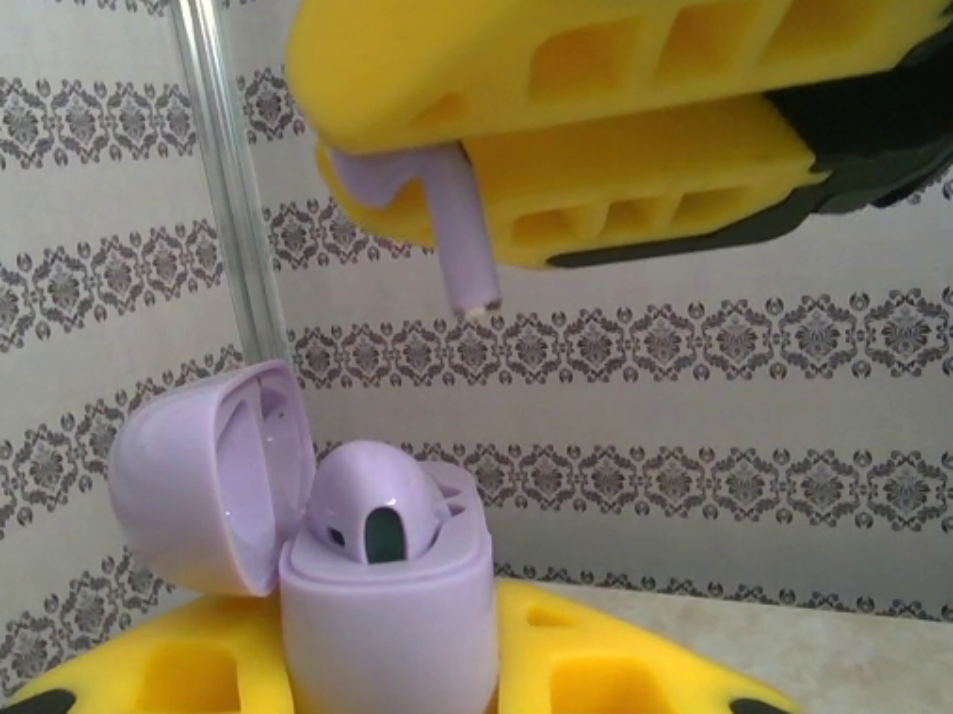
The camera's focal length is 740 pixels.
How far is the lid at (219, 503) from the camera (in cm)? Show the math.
Real size ≈ 2.1 cm
Opposite edges: (192, 385), (240, 594)
Size in the image = sqrt((240 - 192)^2 + (594 - 385)^2) = 214 px
Depth = focal length * real size / size in the image = 740 * 2.1 / 214 = 7.3 cm
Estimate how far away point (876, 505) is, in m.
0.605
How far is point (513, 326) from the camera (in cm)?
70.4
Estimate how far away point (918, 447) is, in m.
0.580
